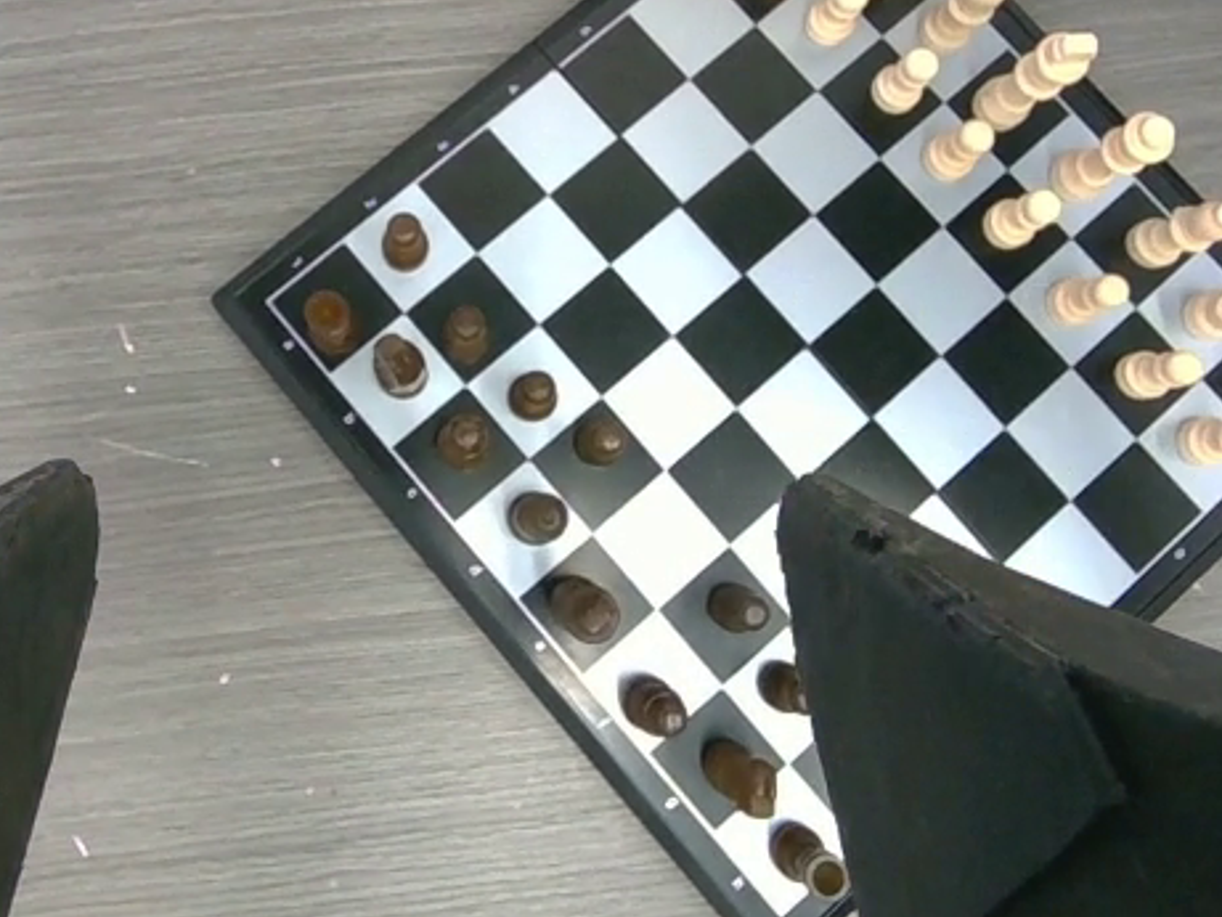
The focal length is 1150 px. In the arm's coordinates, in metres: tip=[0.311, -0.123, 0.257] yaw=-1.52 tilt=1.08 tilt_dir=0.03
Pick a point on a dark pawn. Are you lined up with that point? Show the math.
Dark pawn: pixel (581, 605)
Spot straight below the gripper: (420, 551)
Gap right in the picture ≈ 0.049 m
Gap up in the picture ≈ -0.017 m
Picture right, in the arm's axes = (cos(yaw), sin(yaw)) = (cos(-1.52), sin(-1.52)) = (0.051, -0.999)
Picture up, in the arm's axes = (-sin(yaw), cos(yaw)) = (0.999, 0.051)
Move = gap right × picture right + gap up × picture up = 0.049 × (0.051, -0.999) + (-0.017) × (0.999, 0.051) = (-0.014, -0.050) m
New position = tip + move = (0.311, -0.123) + (-0.014, -0.050) = (0.297, -0.173) m
Distance to move = √((-0.014)² + (-0.050)²) = 0.052 m
Lined up (within 0.02 m)? 0.052 ≥ 0.02, so no
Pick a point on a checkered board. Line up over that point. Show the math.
Checkered board: pixel (714, 255)
Spot straight below the gripper: (420, 551)
Gap right in the picture ≈ 0.098 m
Gap up in the picture ≈ 0.098 m
Picture right, in the arm's axes = (cos(yaw), sin(yaw)) = (cos(-1.52), sin(-1.52)) = (0.051, -0.999)
Picture up, in the arm's axes = (-sin(yaw), cos(yaw)) = (0.999, 0.051)
Move = gap right × picture right + gap up × picture up = 0.098 × (0.051, -0.999) + 0.098 × (0.999, 0.051) = (0.103, -0.093) m
New position = tip + move = (0.311, -0.123) + (0.103, -0.093) = (0.414, -0.216) m
Distance to move = √(0.103² + (-0.093)²) = 0.139 m
Already lined up (within 0.02 m)? 0.139 ≥ 0.02, so no
